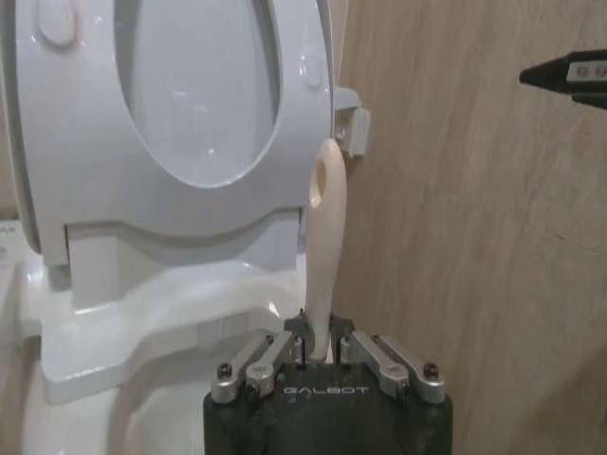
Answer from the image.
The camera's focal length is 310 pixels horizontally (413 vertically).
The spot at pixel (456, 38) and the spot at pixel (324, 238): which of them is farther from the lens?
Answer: The spot at pixel (456, 38).
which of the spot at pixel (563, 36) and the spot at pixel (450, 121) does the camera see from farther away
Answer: The spot at pixel (450, 121) is the farther one.
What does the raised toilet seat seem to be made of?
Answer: It seems to be made of smooth, glossy plastic.
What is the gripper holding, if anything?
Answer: It is holding a cream-colored handle with a hole near its top end.
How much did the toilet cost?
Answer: Can't tell from the photo.
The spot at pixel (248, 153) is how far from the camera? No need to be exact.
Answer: About 50 cm.
